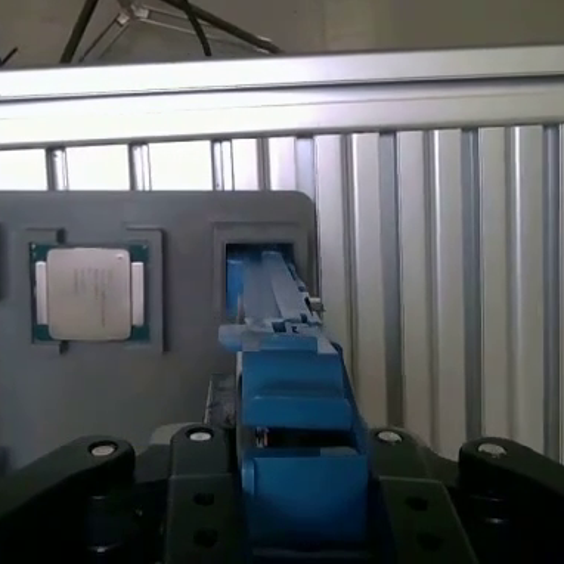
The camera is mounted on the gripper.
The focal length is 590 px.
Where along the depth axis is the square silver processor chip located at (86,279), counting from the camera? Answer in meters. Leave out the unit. 0.261
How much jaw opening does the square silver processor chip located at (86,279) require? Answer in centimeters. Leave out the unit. 3.8
